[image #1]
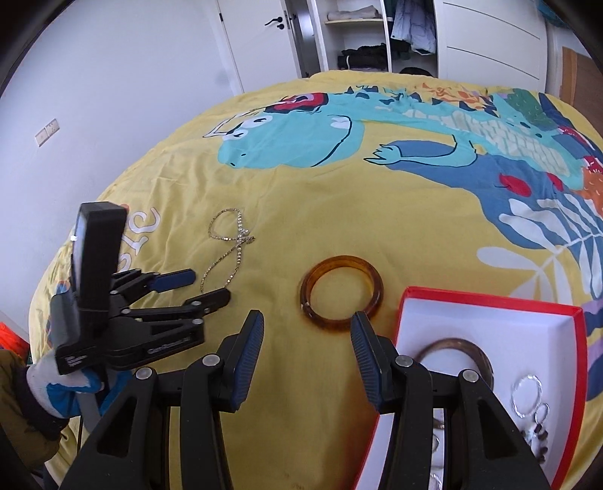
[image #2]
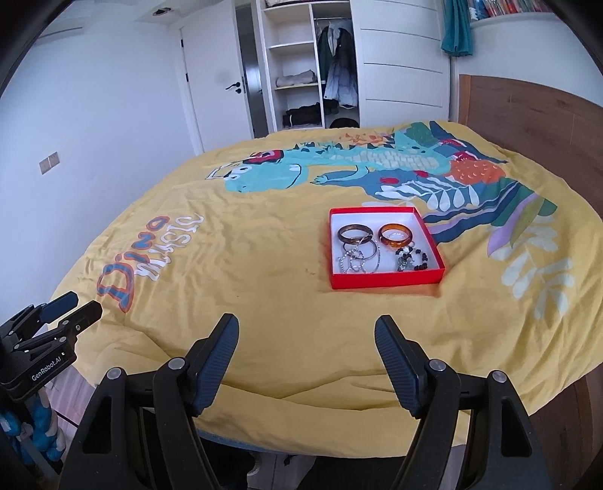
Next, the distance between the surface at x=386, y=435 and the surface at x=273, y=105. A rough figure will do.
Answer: 75 in
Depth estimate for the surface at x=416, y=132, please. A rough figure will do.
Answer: 41 in
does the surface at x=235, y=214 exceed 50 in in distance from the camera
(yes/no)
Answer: no
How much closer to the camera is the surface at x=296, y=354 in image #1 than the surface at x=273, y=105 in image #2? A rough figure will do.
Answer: 51 in
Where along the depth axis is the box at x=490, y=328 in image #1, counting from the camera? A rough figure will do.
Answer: 6 in
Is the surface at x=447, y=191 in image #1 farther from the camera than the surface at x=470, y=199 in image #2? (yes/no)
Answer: no
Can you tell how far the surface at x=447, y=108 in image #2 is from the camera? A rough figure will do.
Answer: 51 in
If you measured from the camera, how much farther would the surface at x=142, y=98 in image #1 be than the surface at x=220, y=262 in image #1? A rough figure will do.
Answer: 32 in
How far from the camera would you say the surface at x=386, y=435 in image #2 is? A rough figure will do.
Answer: 7 in
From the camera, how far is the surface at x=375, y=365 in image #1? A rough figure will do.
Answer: 3 in
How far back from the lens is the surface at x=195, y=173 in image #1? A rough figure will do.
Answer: 16 in
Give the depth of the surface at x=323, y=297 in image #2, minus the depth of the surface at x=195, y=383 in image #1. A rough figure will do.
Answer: 12 in
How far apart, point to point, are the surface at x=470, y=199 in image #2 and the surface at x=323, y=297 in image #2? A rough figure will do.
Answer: 21 in
